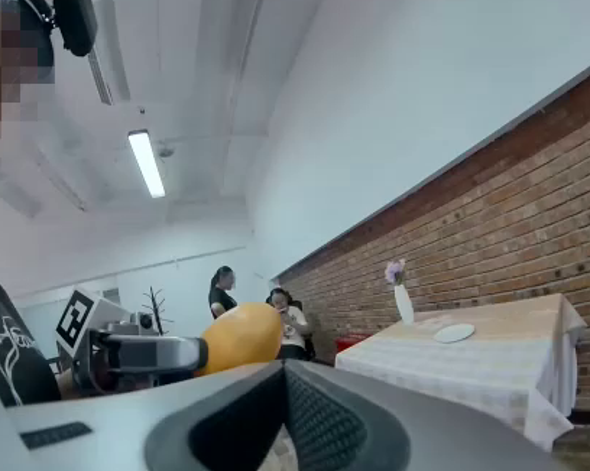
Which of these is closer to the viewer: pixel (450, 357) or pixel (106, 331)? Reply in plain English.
Pixel (106, 331) is closest.
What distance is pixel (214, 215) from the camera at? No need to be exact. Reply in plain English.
Approximately 3.85 meters.
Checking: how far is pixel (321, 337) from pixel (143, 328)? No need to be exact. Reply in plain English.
Somewhere around 2.77 meters.
